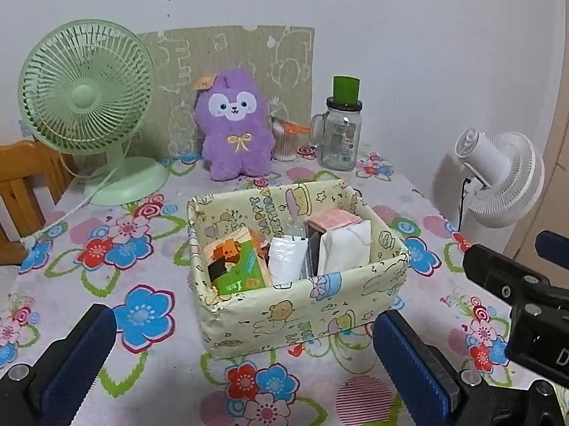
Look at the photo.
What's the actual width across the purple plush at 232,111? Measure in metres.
0.124
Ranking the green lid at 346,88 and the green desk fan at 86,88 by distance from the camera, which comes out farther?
green lid
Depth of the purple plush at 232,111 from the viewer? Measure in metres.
0.549
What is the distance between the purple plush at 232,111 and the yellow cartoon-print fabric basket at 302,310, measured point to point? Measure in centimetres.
41.6
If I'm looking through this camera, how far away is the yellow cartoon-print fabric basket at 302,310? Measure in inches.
9.7
